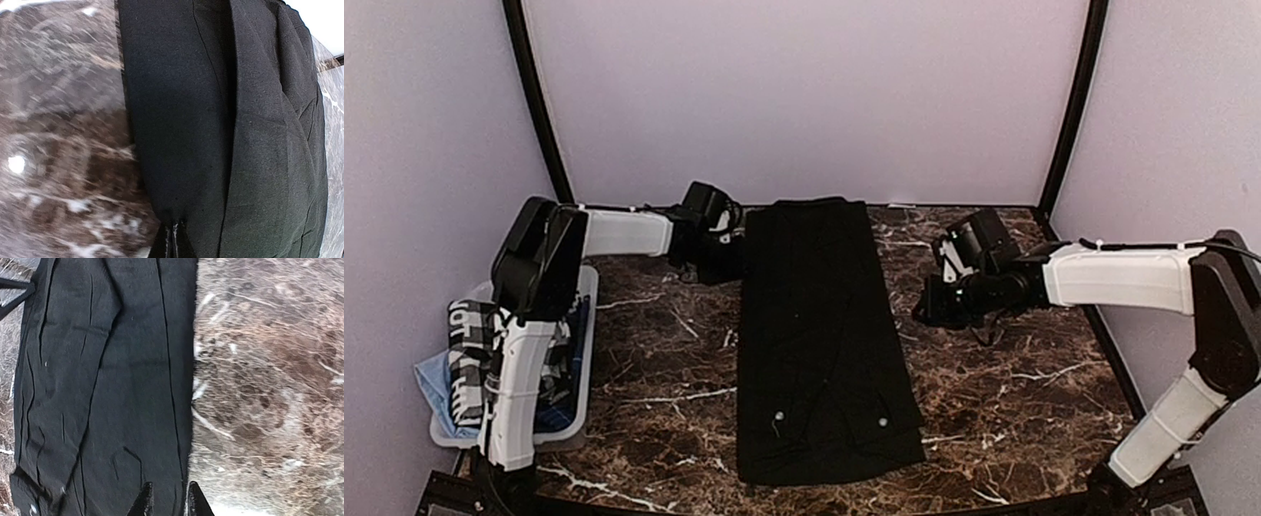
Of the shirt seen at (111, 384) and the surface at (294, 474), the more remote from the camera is the shirt seen at (111, 384).
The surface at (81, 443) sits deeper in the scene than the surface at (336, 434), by 83 mm.
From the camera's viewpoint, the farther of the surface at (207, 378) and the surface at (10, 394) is the surface at (10, 394).
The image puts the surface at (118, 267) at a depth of 207 mm.
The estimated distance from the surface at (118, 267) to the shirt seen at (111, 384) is 125 mm.
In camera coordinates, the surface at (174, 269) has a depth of 186 mm.
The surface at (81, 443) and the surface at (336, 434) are 234 mm apart.
